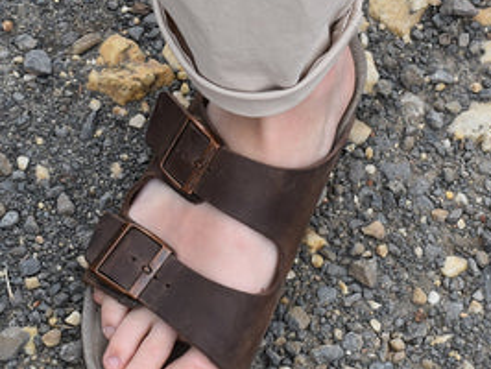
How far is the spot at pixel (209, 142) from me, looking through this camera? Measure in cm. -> 91.8 centimeters
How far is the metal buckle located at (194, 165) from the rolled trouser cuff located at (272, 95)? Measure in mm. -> 100 millimeters
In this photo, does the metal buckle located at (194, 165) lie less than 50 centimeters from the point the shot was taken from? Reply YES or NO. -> NO
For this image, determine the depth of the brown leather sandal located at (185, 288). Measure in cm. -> 91.5 centimeters
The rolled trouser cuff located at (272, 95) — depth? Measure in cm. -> 84.8 centimeters
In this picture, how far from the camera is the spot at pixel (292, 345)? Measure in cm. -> 96.2 centimeters
